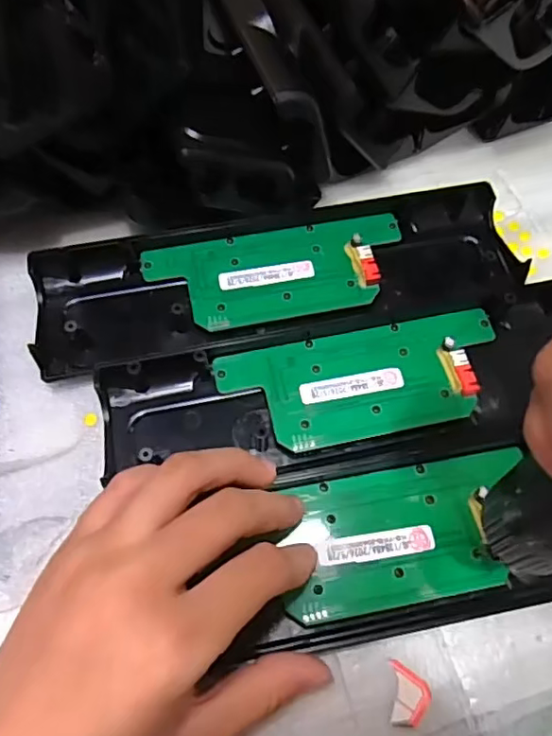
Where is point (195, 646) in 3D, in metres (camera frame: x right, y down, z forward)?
(-0.024, 0.082, 0.169)

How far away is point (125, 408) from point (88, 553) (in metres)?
0.09

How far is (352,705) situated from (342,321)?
0.17 meters

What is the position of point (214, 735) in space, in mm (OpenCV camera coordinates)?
(-20, 121, 190)

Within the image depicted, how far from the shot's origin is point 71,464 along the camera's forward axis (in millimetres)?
265

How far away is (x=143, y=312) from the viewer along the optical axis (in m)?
0.29

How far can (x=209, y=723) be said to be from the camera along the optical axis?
0.19 meters

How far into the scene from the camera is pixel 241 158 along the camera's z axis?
0.28m

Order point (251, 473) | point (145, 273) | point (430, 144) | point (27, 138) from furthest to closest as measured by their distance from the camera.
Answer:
point (430, 144) > point (145, 273) > point (27, 138) > point (251, 473)

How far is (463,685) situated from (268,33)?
302 millimetres

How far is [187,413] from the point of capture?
27.3 cm

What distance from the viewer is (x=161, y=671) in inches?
6.43

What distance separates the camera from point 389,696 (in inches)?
8.90

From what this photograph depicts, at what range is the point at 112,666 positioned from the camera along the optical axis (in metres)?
0.17

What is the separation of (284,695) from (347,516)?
0.07m

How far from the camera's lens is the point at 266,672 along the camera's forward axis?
0.680ft

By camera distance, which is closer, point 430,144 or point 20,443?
point 20,443

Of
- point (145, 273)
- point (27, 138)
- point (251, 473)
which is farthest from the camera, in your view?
point (145, 273)

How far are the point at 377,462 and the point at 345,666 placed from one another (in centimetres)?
8.4

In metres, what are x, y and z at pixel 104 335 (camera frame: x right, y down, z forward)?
(-0.086, -0.016, 0.290)

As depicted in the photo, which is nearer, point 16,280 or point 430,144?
point 16,280

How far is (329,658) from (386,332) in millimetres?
148

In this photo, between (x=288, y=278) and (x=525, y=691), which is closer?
(x=525, y=691)
